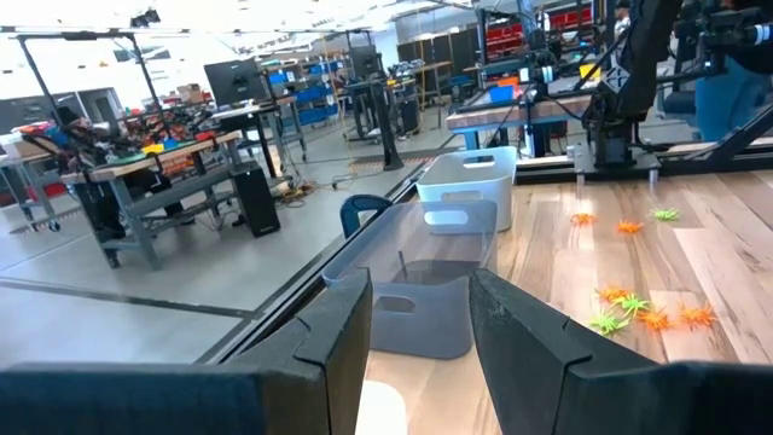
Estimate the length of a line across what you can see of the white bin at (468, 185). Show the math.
Physical size ≈ 14.5 cm
Edges: (418, 181), (511, 189)
Apparent size = √((511 − 418)² + (189 − 181)²) = 93 px
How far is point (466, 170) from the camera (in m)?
0.716
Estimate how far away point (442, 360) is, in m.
0.347
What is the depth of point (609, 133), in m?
0.654
